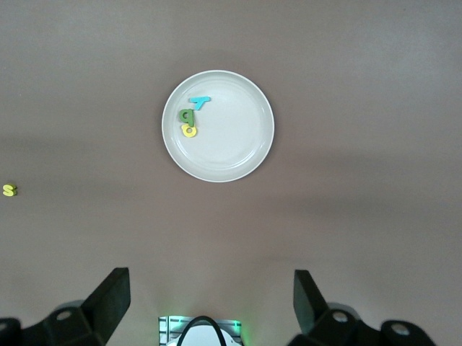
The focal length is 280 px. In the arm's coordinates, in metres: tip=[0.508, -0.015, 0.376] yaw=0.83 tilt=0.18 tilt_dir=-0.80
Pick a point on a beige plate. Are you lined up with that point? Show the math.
Beige plate: at (238, 138)
Spot straight below the gripper: (226, 147)
Gap right in the image: about 0.022 m
Gap up in the image: about 0.017 m
Image right, in the arm's axes = (cos(yaw), sin(yaw)) = (cos(0.83), sin(0.83)) = (0.675, 0.738)
Image up, in the arm's axes = (-sin(yaw), cos(yaw)) = (-0.738, 0.675)
Move = gap right * image right + gap up * image up = 0.022 * (0.675, 0.738) + 0.017 * (-0.738, 0.675) = (0.002, 0.028) m
Target = tip + move = (0.508, -0.015) + (0.002, 0.028) = (0.510, 0.013) m
Length of the move = sqrt(0.002^2 + 0.028^2) = 0.028 m
Lined up (within 0.02 m)? 0.028 >= 0.02, so no
